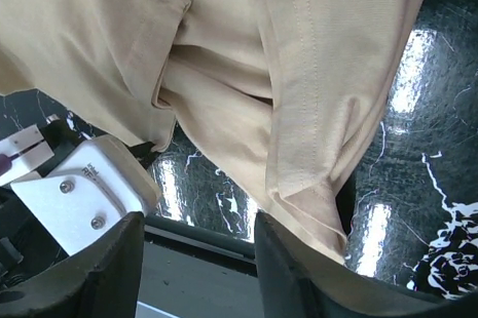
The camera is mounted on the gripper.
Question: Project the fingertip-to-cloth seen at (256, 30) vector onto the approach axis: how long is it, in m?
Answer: 0.134

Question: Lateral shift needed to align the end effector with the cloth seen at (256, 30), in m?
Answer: 0.034 to the right

